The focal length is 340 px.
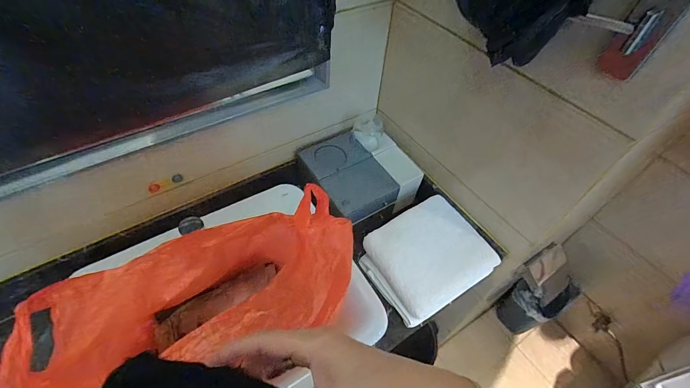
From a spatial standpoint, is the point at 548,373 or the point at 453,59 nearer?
the point at 453,59

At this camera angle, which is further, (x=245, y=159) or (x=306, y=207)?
(x=245, y=159)

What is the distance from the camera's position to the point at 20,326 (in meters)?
0.344

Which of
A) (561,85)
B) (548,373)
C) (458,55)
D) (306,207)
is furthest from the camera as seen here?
(548,373)

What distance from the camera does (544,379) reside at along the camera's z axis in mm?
1334

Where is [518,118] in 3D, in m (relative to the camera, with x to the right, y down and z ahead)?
(0.326, -0.142, 0.635)

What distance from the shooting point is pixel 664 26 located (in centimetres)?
40.4

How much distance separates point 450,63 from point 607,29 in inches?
12.41

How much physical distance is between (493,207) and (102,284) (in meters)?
0.767

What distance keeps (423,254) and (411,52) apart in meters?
0.483

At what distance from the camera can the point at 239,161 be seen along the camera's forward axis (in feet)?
2.722

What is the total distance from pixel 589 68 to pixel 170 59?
717 mm

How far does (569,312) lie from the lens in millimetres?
1399

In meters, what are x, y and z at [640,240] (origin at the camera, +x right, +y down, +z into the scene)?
(0.960, 0.151, 1.096)

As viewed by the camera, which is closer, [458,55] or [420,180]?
[458,55]

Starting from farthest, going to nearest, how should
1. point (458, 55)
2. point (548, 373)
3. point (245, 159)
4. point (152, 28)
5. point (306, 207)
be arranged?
point (548, 373), point (245, 159), point (458, 55), point (152, 28), point (306, 207)

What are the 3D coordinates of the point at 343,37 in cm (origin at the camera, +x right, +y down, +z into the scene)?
(-0.4, -36.7, 79.0)

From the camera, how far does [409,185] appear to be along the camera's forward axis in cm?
90.8

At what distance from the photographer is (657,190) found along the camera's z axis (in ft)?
3.253

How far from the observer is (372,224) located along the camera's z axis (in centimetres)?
94.0

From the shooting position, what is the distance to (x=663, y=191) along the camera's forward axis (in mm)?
979

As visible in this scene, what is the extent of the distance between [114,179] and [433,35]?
73.9 cm

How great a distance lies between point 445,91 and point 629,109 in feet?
1.205
